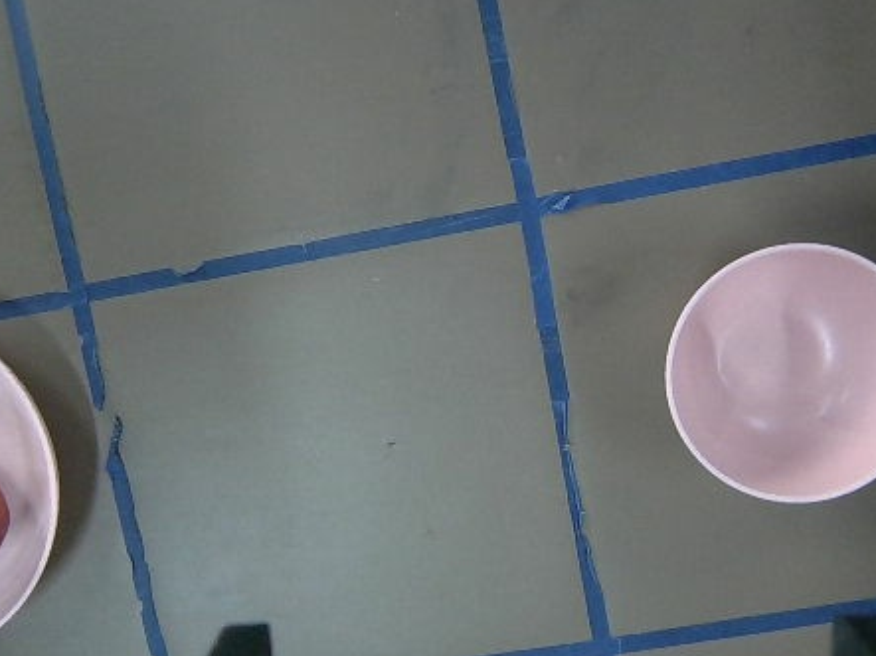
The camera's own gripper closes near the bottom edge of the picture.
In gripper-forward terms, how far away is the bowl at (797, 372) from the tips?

0.297m

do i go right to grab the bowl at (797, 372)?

yes

